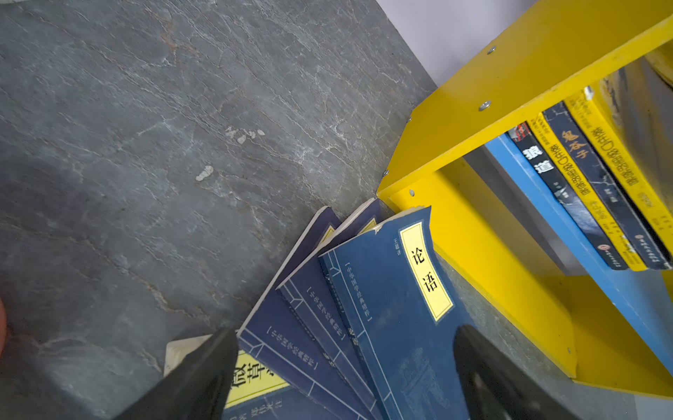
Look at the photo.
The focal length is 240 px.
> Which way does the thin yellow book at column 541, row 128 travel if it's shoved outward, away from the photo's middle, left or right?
Right
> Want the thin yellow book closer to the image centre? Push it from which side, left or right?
Right
